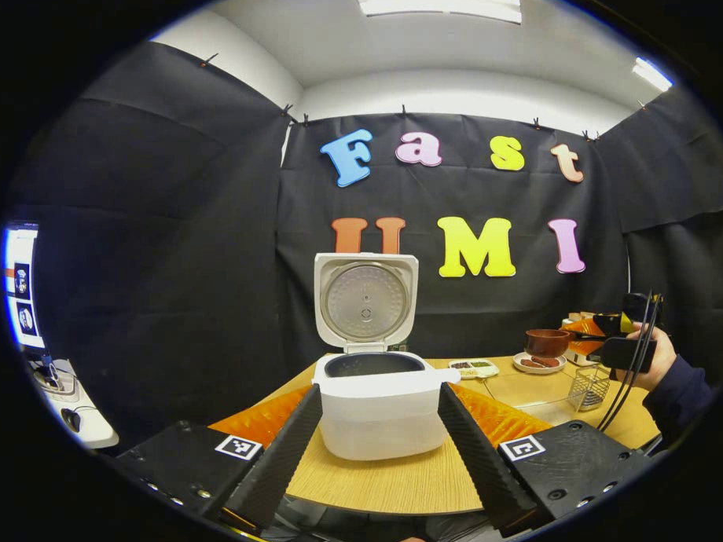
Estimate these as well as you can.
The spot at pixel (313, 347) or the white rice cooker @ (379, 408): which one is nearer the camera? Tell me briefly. The white rice cooker @ (379, 408), by the look of it.
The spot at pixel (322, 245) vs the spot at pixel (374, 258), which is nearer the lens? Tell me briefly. The spot at pixel (374, 258).
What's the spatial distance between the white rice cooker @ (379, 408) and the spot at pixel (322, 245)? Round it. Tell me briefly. It's about 0.89 meters.
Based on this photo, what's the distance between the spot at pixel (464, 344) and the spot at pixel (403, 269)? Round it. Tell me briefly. It's about 0.59 meters.
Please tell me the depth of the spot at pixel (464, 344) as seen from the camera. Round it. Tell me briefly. 0.92 meters from the camera.
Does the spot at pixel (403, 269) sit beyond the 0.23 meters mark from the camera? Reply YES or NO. YES
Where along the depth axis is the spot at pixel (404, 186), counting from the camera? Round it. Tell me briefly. I'd estimate 1.06 meters.
